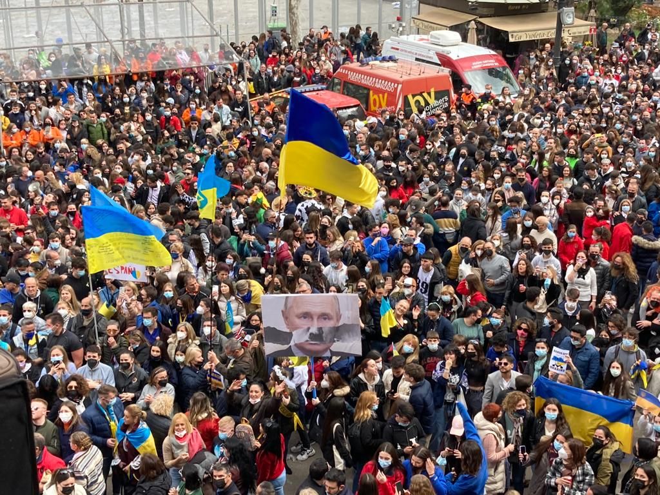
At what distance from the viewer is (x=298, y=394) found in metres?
8.84

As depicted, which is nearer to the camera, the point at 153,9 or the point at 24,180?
the point at 24,180

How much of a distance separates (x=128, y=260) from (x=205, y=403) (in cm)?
261

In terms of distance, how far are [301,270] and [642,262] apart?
4.16 meters

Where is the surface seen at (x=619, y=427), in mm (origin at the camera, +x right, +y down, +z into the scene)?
(2338, 1457, 7836)

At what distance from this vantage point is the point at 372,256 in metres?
11.9

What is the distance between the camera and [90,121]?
18547 mm

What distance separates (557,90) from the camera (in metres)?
23.8

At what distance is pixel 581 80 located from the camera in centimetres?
2466

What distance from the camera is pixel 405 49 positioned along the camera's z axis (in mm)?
24375

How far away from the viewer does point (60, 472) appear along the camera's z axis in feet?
22.4

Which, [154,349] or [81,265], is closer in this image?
[154,349]

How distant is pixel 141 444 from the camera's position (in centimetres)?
777

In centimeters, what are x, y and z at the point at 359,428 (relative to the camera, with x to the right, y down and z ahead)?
(25, 150, 802)

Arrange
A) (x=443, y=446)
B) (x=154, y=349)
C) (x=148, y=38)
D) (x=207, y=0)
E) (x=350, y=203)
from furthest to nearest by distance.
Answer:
(x=207, y=0), (x=148, y=38), (x=350, y=203), (x=154, y=349), (x=443, y=446)

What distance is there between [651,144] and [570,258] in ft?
18.2

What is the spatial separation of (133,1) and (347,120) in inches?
315

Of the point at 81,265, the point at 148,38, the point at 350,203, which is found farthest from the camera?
the point at 148,38

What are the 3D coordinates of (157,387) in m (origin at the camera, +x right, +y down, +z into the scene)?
(-1.52, 1.24, 8.55)

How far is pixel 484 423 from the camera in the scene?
788 cm

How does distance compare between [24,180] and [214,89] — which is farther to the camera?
[214,89]

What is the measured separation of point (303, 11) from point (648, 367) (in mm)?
29945

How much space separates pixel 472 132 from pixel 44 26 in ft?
34.8
